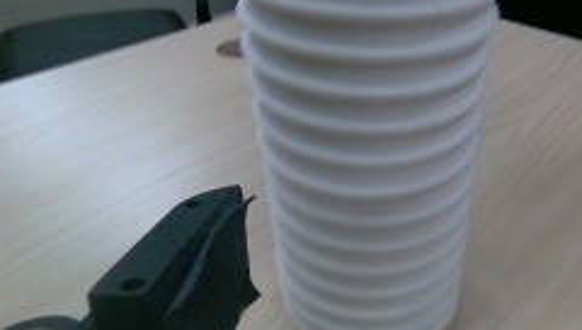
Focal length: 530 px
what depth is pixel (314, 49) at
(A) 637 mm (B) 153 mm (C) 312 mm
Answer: B
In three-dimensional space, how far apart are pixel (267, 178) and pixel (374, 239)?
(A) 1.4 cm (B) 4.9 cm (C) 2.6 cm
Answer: B
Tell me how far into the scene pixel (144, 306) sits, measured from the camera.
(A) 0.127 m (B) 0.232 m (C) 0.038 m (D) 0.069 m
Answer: D
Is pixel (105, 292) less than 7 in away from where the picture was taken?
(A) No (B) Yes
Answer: B
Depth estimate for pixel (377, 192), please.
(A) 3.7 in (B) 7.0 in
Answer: B
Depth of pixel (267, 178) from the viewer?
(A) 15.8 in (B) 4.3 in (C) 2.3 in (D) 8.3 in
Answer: D
